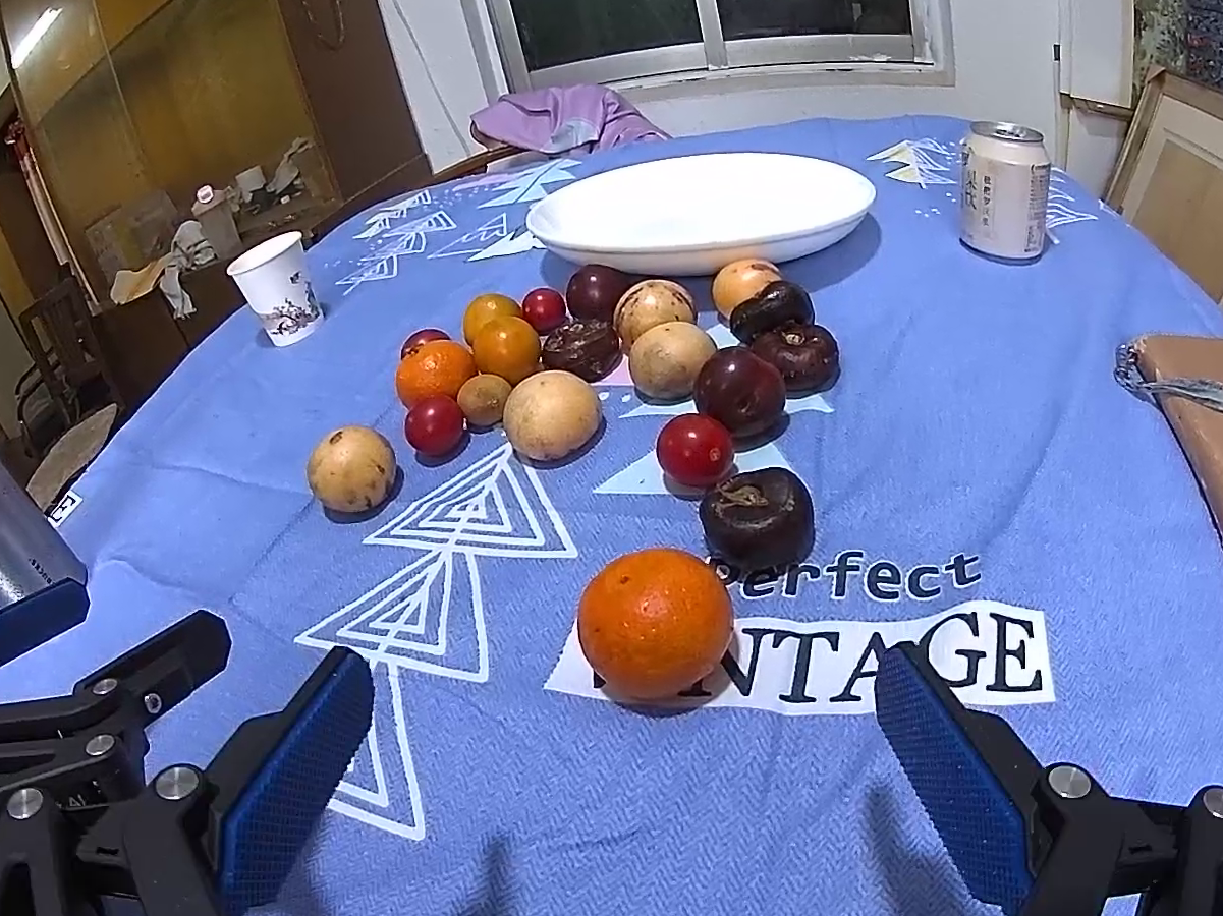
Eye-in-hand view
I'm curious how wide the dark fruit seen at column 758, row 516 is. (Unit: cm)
3.9 cm wide.

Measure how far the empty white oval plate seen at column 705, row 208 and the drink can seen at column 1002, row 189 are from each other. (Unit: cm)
Estimated: 24.2 cm.

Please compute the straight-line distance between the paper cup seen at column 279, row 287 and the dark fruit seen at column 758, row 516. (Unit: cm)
Just about 44.4 cm.

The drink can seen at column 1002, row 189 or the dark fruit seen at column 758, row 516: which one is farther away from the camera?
Farther: the drink can

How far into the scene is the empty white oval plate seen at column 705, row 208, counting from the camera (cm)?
That's 48.3 cm.

